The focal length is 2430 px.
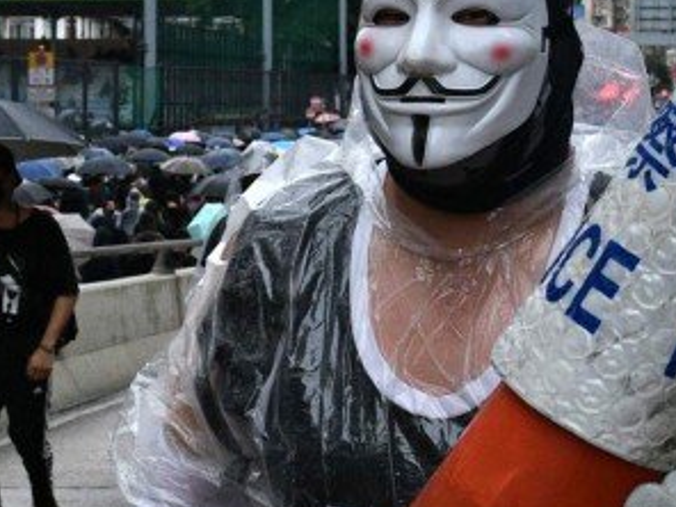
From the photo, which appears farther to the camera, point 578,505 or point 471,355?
point 471,355

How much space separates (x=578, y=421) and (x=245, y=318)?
3.65ft

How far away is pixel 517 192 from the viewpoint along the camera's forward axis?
2.93m

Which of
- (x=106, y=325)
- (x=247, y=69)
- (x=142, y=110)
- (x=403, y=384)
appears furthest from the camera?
(x=247, y=69)

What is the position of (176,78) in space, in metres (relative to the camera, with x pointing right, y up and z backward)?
(-3.69, 4.00, -55.98)

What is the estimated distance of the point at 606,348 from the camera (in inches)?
77.2

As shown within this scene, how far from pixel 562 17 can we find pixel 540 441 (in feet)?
3.63

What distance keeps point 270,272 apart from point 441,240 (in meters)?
0.22

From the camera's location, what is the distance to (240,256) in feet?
9.99

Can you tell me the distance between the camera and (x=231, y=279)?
304 cm

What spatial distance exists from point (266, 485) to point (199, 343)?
19cm

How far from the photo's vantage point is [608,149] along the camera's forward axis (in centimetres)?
322

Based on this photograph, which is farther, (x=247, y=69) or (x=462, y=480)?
(x=247, y=69)

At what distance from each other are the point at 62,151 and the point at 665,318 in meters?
13.5

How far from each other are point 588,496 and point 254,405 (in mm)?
1075

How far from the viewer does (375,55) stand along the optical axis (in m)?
2.86

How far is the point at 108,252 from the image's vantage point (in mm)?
18540

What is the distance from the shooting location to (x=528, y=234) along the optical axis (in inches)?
116

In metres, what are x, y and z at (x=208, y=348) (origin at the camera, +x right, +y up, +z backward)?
(-0.16, -0.12, -3.02)

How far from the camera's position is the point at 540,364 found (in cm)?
198

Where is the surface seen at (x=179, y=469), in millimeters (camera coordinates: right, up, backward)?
(-197, -267, -3017)

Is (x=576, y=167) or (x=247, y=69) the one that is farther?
(x=247, y=69)

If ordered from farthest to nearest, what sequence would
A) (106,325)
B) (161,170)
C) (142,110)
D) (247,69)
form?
(247,69)
(142,110)
(161,170)
(106,325)
